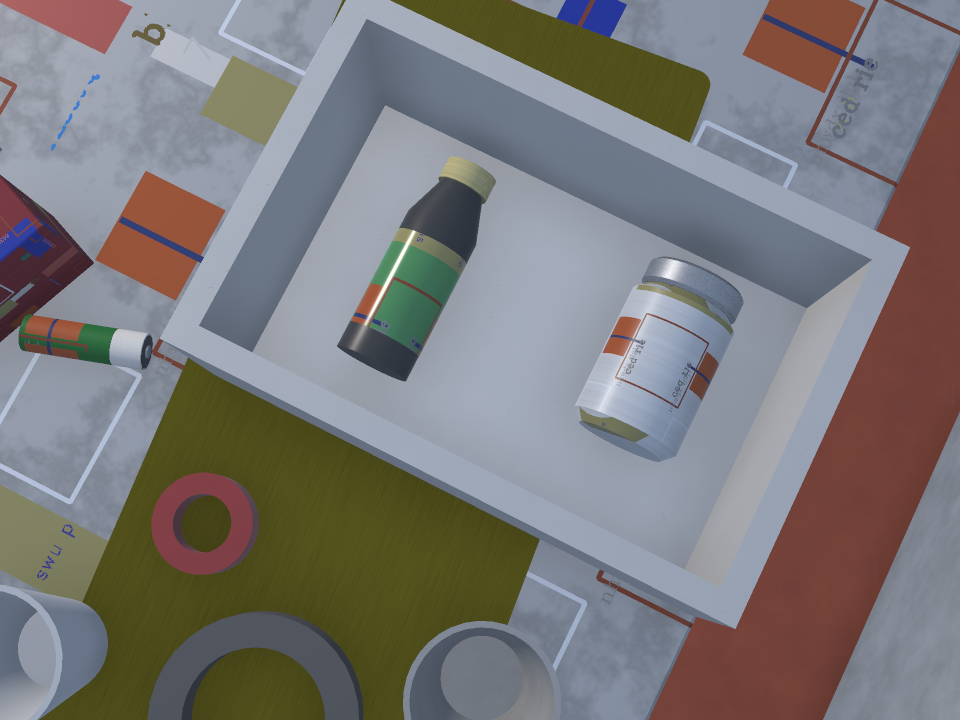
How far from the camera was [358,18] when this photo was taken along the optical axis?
595mm

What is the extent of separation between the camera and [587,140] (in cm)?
60.8

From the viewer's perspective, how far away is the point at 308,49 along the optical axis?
720mm

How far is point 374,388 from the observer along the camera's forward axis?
68.4cm

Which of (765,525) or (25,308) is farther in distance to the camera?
(25,308)

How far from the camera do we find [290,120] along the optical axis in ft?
1.926

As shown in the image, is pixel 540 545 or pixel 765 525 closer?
pixel 765 525

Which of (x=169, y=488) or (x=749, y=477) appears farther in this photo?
(x=169, y=488)

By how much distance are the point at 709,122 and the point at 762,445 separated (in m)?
0.207

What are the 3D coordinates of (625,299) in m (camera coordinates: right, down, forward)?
(0.084, -0.035, 0.692)

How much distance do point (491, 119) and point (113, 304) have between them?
0.244 meters

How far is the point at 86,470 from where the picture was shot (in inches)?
26.81

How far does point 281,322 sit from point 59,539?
0.173 meters

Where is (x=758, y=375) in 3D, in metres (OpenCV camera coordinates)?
(0.158, 0.009, 0.686)

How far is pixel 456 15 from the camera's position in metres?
0.723

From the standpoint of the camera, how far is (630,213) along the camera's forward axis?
68.3cm

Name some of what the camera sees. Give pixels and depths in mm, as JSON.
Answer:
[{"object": "jar", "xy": [660, 359], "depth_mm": 626}]

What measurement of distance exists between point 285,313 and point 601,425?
0.195 m
